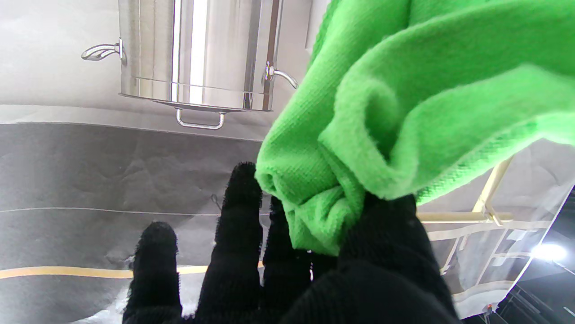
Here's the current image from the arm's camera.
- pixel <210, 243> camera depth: 56.7 centimetres
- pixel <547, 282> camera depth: 304.0 centimetres
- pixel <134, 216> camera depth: 50.8 centimetres
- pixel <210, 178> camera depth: 52.2 centimetres
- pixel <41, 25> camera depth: 37.1 centimetres
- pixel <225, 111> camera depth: 48.6 centimetres
